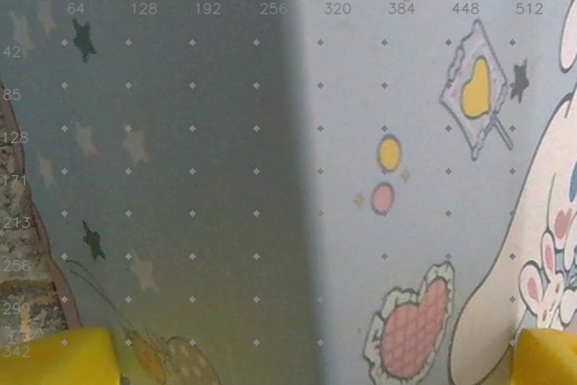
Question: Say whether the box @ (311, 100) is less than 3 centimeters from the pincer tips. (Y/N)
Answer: N

